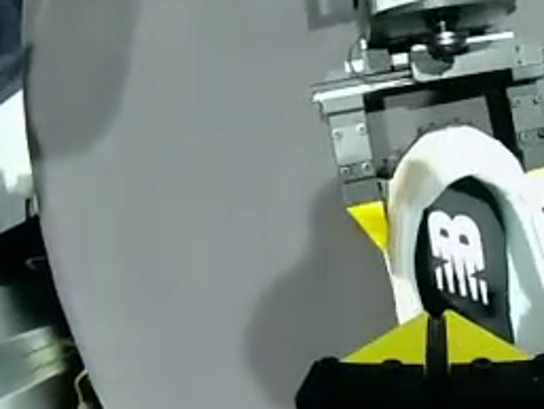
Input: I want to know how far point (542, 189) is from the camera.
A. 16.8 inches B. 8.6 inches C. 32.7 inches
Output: B. 8.6 inches
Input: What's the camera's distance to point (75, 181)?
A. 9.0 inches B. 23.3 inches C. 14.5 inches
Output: C. 14.5 inches
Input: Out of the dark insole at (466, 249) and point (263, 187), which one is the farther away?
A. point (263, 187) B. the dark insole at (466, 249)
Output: A. point (263, 187)
